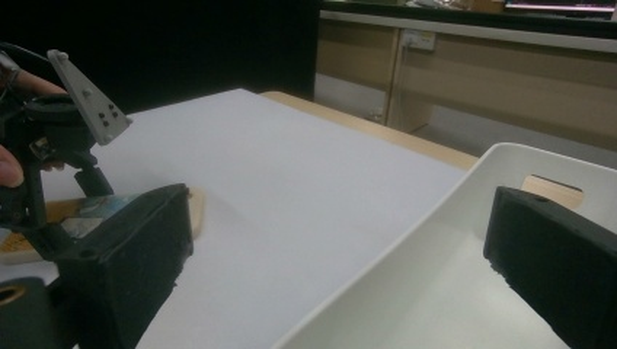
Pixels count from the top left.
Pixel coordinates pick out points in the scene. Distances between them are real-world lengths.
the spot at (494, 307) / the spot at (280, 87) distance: 1.561 m
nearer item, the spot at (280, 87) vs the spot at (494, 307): The spot at (494, 307)
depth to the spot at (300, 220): 0.323 m
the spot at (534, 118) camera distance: 1.390 m
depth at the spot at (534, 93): 1.358 m
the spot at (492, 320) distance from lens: 0.229 m
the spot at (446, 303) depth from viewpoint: 0.242 m
